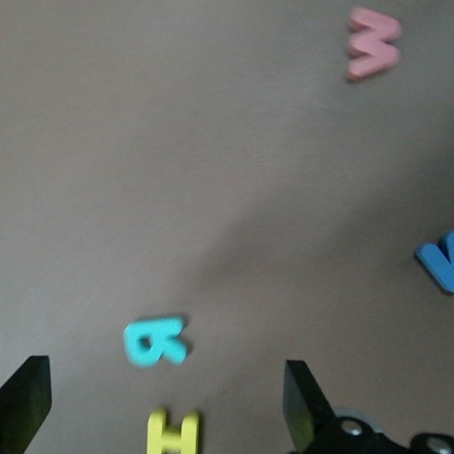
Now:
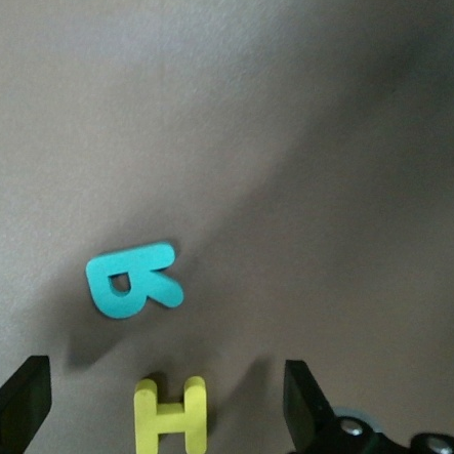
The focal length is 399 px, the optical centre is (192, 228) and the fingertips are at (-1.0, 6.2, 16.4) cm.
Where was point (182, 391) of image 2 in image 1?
[182, 423]
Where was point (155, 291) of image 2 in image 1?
[167, 350]
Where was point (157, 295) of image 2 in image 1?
[168, 353]
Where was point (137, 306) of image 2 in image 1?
[154, 359]
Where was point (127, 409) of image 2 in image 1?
[142, 431]
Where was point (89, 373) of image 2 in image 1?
[116, 405]
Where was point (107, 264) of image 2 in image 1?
[137, 329]
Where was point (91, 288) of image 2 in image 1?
[125, 344]
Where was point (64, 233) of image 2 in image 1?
[114, 305]
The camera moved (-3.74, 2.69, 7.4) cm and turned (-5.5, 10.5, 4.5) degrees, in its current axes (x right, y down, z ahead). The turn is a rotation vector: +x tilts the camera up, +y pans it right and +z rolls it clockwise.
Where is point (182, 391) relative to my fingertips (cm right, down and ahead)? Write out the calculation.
Same point in image 1: (182, 423)
Lens distortion: small
With the camera's turn undone = (182, 423) rotated by (5.5, -10.5, -4.5) degrees = (123, 383)
Shift in x = 123 - 182 = -59 px
Pixels from centre = 123 - 192 = -69 px
Depth = (focal length * move right - pixels from centre * move ahead) / shift = (399 * (-3.74) - (-69) * 7.4) / (-59) = (-1492.26 - (-510.6)) / (-59) = -981.66 / (-59) = 16.6 cm
Right of the camera = (x - centre x) * depth / focal length = (182 - 192) * 16.6 / 399 = -0.4 cm
Down from the camera = (y - centre y) * depth / focal length = (391 - 228) * 16.6 / 399 = 6.8 cm
Offset = (right, down, depth) - fingertips = (-0.4, 6.8, 16.6) - (-1.0, 6.2, 16.4) = (0.6, 0.6, 0.2) cm
Is that point where the fingertips would close? yes
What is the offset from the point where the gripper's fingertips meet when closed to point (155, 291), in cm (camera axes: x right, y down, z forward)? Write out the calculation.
Same point in image 1: (167, 350)
Lens distortion: small
With the camera's turn undone = (167, 350) rotated by (5.5, -10.5, -4.5) degrees = (102, 316)
Shift in x = 102 - 155 = -53 px
Pixels from centre = 102 - 192 = -90 px
Depth = (focal length * move right - pixels from centre * move ahead) / shift = (399 * (-3.74) - (-90) * 7.4) / (-53) = (-1492.26 - (-666)) / (-53) = -826.26 / (-53) = 15.6 cm
Right of the camera = (x - centre x) * depth / focal length = (155 - 192) * 15.6 / 399 = -1.4 cm
Down from the camera = (y - centre y) * depth / focal length = (291 - 228) * 15.6 / 399 = 2.5 cm
Offset = (right, down, depth) - fingertips = (-1.4, 2.5, 15.6) - (-1.0, 6.2, 16.4) = (-0.4, -3.7, -0.8) cm
Is that point where the fingertips would close? no
